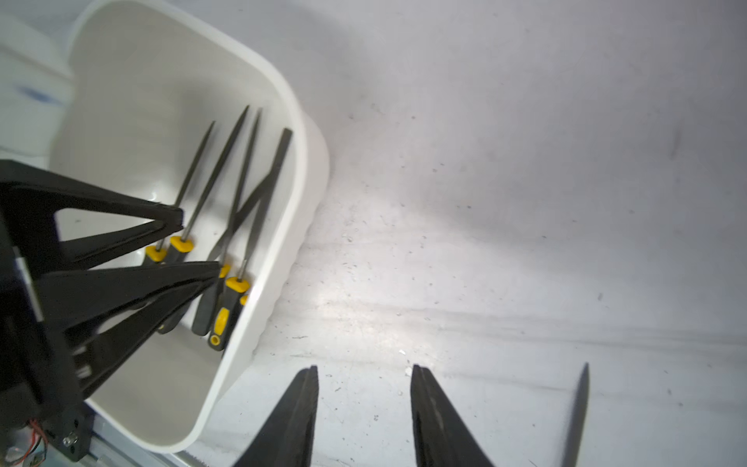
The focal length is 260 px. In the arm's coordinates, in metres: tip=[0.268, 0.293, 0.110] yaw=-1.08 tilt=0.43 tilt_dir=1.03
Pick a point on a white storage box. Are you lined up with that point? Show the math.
White storage box: at (167, 386)
Spot straight below the gripper: (399, 295)
Error right in the picture: about -0.180 m
Error up in the picture: about -0.074 m
Picture right, in the arm's axes = (cos(yaw), sin(yaw)) = (cos(-1.08), sin(-1.08)) = (0.471, -0.882)
Picture up, in the arm's axes = (-sin(yaw), cos(yaw)) = (0.882, 0.471)
Move = error right * picture right + error up * picture up = -0.180 * (0.471, -0.882) + (-0.074) * (0.882, 0.471) = (-0.150, 0.124) m
Goal = tip + move = (0.268, 0.293) + (-0.150, 0.124) = (0.118, 0.417) m
Length of the move = sqrt((-0.150)^2 + 0.124^2) = 0.195 m
Lined up (within 0.02 m)? 0.195 >= 0.02, so no
